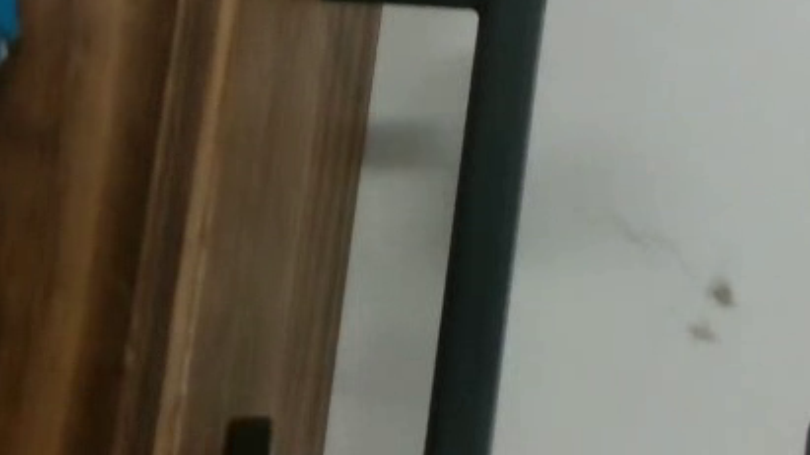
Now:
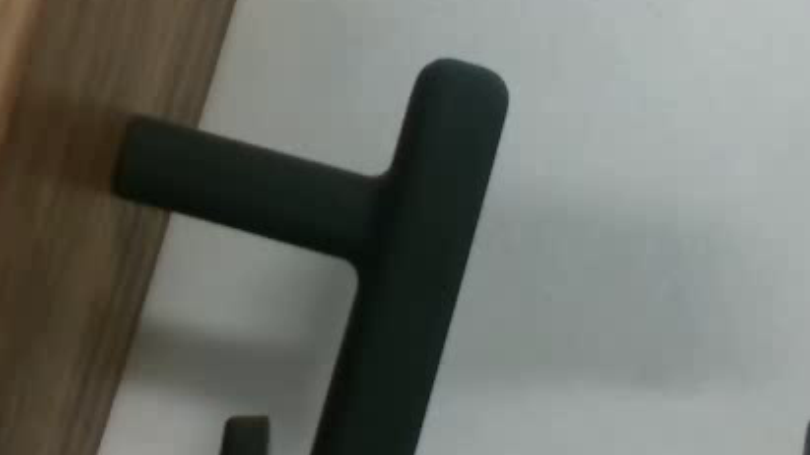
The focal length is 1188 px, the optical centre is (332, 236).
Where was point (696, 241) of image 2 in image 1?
out of view
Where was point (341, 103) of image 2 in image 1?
out of view
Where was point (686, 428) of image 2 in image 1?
out of view
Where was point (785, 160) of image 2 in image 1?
out of view
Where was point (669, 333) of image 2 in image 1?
out of view
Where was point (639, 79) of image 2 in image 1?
out of view
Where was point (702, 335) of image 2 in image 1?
out of view
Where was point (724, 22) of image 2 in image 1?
out of view
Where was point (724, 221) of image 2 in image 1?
out of view
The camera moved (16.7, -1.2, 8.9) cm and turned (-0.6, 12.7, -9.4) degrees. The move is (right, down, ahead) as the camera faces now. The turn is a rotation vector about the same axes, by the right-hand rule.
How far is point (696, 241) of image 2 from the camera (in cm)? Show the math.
Same point in image 1: out of view, so can't triangulate
Depth by eye ≈ 25.6 cm
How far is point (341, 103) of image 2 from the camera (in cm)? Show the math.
Same point in image 1: out of view, so can't triangulate
Depth by eye ≈ 26.3 cm
